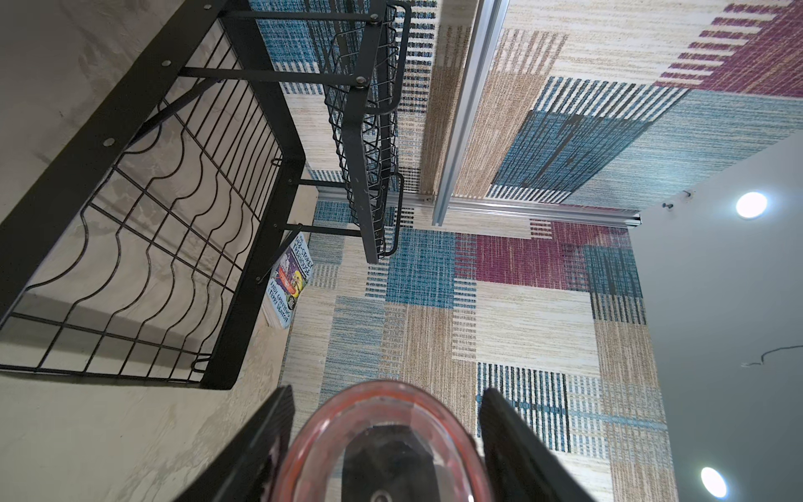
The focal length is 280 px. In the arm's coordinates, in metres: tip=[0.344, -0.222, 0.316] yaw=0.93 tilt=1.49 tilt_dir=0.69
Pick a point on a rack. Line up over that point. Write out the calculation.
Rack: at (146, 229)
Going straight down, the gripper lands at: (388, 402)
Offset right in the image ≈ 0.185 m (as if seen from straight overhead; perspective puts the point's pixel left of the landing spot)
Offset up in the image ≈ -0.089 m (as if seen from straight overhead; perspective puts the point's pixel above the landing spot)
Image right, in the arm's axes = (cos(yaw), sin(yaw)) = (cos(0.93), sin(0.93)) = (0.598, 0.802)
Image up, in the arm's axes = (-sin(yaw), cos(yaw)) = (-0.802, 0.598)
Move = offset right × image right + offset up × image up = 0.185 × (0.598, 0.802) + (-0.089) × (-0.802, 0.598) = (0.182, 0.095) m
New position = tip + move = (0.344, -0.222) + (0.182, 0.095) = (0.526, -0.127) m
Length of the move = √(0.182² + 0.095²) = 0.205 m
Lined up to begin with (within 0.02 m)? 0.205 ≥ 0.02, so no
